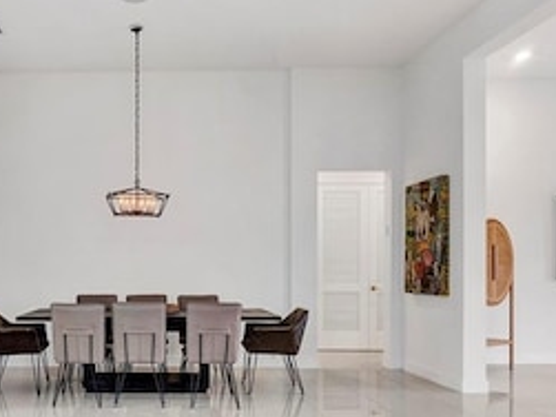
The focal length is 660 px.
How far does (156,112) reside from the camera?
25.9ft

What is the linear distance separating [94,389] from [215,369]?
1.70m

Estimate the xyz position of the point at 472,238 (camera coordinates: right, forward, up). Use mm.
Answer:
(1721, 6557, -304)

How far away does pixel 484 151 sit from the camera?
21.7ft

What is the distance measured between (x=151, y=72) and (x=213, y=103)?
0.83 m

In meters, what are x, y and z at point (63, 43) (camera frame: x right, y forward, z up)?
(-2.24, 6.70, 1.71)

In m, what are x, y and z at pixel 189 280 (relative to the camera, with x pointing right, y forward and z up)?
(-1.08, 7.79, -0.87)

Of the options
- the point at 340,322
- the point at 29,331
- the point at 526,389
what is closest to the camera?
the point at 29,331

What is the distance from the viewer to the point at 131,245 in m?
7.72

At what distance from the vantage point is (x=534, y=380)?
7311 mm

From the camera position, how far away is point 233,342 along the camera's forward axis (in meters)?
5.52

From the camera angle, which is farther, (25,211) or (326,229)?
(326,229)

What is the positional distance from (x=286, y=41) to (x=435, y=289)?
116 inches

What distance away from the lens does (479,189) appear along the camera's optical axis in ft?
21.6

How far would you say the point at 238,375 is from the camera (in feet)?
23.2

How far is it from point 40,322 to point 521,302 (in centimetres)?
578

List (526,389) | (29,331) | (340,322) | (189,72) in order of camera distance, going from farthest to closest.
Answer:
(340,322) → (189,72) → (526,389) → (29,331)

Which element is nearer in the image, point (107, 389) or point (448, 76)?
point (107, 389)

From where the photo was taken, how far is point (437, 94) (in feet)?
24.0

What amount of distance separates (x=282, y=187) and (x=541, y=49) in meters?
2.99

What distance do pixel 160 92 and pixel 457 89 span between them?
3.27m

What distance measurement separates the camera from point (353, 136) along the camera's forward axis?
8.19 metres

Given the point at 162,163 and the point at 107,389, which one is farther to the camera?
the point at 162,163
